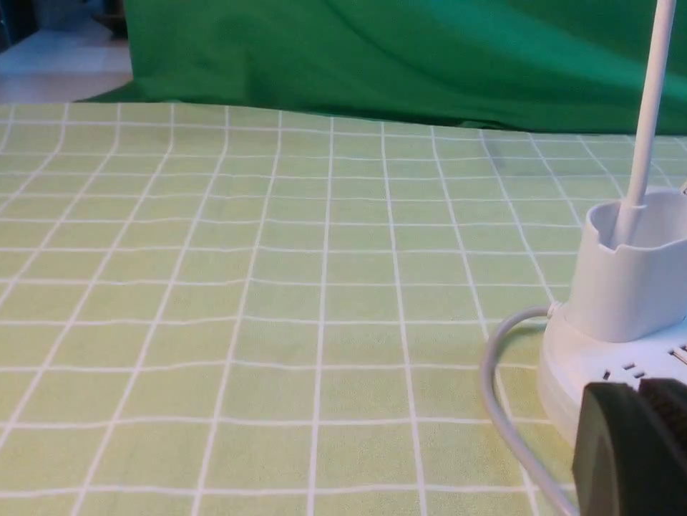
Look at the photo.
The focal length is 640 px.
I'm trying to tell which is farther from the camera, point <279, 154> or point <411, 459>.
point <279, 154>
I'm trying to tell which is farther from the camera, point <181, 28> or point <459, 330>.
point <181, 28>
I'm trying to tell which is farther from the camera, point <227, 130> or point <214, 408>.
point <227, 130>
